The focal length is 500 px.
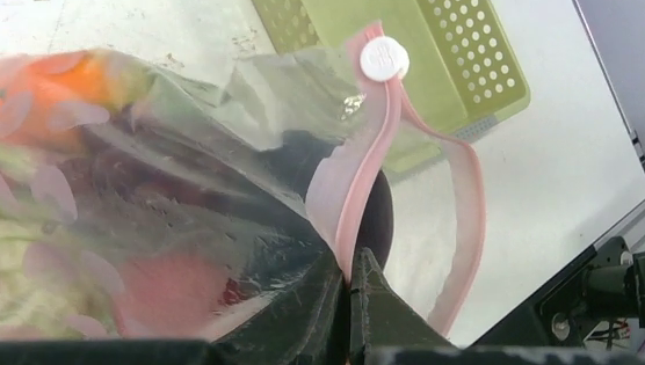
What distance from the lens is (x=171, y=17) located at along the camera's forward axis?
42.7 centimetres

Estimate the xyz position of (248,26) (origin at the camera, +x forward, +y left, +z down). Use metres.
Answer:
(0.457, 0.064, -0.138)

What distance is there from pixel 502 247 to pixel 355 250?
0.455m

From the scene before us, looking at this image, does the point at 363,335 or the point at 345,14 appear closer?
the point at 363,335

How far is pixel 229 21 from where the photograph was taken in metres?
0.450

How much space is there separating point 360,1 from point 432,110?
13.5 centimetres

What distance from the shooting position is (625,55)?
734 millimetres

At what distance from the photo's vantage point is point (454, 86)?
0.554 metres

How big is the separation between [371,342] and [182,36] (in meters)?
0.398

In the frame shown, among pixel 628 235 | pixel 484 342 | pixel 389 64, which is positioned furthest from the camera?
pixel 628 235

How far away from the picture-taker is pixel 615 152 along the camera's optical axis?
0.679m

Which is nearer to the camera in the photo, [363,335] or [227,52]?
[363,335]

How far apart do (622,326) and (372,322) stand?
656 mm

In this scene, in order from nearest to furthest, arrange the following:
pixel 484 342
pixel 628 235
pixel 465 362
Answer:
pixel 465 362, pixel 484 342, pixel 628 235

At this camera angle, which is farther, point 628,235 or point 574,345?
point 628,235

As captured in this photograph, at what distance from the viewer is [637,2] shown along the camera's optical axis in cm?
69.6

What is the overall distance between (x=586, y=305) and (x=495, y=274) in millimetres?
139

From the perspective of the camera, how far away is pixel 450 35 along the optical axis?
0.534m

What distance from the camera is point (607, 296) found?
21.30 inches

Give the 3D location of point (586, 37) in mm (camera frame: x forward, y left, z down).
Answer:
(700, -384, -211)

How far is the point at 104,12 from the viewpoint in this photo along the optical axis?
40.5cm

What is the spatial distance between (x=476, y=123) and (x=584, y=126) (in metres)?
0.292

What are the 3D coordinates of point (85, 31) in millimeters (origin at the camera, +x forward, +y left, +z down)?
(394, 176, -112)
